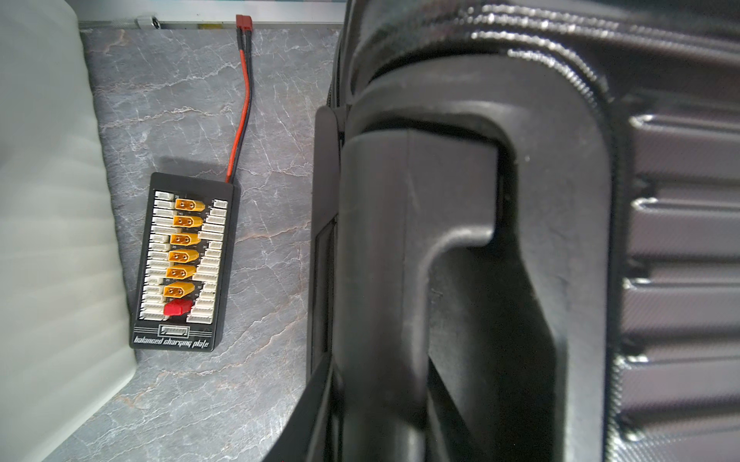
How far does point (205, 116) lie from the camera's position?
237 millimetres

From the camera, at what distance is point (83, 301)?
7.07 inches

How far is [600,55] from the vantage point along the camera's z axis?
2.42 inches

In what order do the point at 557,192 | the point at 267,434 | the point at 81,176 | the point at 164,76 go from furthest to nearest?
the point at 267,434, the point at 164,76, the point at 81,176, the point at 557,192

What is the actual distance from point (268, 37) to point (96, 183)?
18.6cm

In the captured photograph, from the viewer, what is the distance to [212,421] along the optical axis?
0.804 feet

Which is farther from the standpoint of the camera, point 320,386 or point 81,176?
point 81,176

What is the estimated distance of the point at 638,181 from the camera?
0.068m

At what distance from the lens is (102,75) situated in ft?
0.728

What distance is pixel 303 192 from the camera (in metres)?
0.255

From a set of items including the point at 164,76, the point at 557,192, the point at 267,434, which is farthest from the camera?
the point at 267,434

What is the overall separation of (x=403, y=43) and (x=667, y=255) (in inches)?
3.59

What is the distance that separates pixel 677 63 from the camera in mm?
64

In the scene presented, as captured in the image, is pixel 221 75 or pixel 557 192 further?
pixel 221 75

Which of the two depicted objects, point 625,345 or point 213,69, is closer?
point 625,345

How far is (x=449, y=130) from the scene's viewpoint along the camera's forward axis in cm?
6.4

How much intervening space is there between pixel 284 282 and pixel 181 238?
0.093 m

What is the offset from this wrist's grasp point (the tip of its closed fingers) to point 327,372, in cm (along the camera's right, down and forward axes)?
(-1.4, -0.7, -1.4)

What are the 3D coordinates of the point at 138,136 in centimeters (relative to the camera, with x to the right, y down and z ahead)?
(-20.6, -7.4, 22.8)

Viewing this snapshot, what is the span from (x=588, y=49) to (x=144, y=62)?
0.317 metres

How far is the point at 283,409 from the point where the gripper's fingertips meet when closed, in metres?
0.220

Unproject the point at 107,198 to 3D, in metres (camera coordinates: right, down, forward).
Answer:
(-0.218, -0.021, 0.213)

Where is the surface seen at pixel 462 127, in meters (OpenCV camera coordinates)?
(0.022, -0.022, 0.063)

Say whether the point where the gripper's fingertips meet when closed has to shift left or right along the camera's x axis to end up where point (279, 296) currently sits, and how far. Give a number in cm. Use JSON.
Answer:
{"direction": "left", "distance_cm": 9.1}

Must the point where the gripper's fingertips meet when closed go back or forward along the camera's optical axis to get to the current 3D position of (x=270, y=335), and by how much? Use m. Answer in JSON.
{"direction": "forward", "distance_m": 0.158}

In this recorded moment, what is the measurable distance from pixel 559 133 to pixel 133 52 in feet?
1.069

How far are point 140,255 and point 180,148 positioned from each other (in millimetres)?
96
